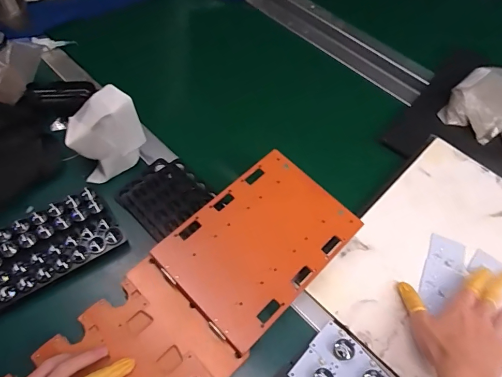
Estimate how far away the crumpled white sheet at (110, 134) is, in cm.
55.7
